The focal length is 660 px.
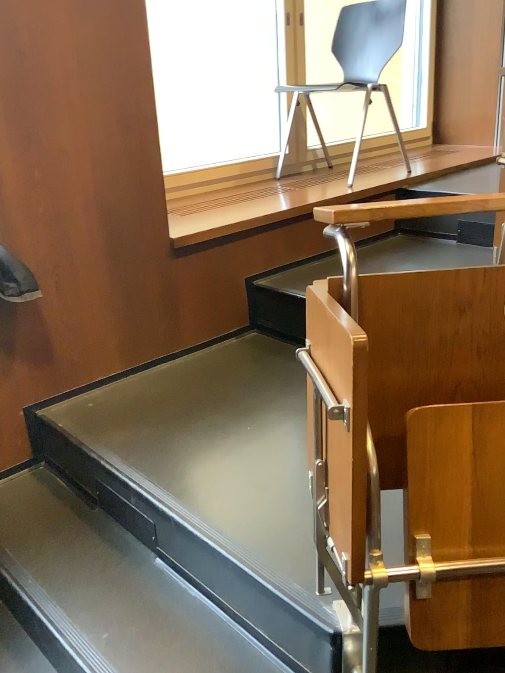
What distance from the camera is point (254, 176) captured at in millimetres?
3388

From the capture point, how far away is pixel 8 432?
2092 millimetres

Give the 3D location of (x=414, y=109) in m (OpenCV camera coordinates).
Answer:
(1.05, -1.48, 4.26)

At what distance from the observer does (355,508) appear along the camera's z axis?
100cm

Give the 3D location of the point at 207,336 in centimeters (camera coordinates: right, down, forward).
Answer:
(-18, 0, 262)

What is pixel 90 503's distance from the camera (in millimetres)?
1939

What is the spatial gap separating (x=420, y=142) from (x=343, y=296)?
3.50 meters

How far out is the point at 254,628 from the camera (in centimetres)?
147

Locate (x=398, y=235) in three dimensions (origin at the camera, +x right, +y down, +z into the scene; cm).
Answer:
(75, -52, 335)

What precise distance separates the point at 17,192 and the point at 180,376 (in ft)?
2.82

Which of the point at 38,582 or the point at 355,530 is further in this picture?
the point at 38,582

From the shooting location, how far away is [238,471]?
70.7 inches

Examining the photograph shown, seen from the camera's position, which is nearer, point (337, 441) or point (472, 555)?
point (337, 441)

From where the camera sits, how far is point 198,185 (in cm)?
315

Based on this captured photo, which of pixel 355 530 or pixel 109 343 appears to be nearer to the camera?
pixel 355 530

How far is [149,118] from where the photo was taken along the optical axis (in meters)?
2.17

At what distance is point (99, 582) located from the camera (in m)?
1.68

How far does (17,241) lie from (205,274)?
0.78m

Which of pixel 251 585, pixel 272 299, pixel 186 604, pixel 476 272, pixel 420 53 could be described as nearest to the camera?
pixel 476 272

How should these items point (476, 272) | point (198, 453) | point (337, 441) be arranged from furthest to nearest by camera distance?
point (198, 453) → point (476, 272) → point (337, 441)

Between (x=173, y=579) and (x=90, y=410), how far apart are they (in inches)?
27.8

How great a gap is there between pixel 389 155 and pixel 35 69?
250 cm

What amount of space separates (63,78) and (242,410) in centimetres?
116
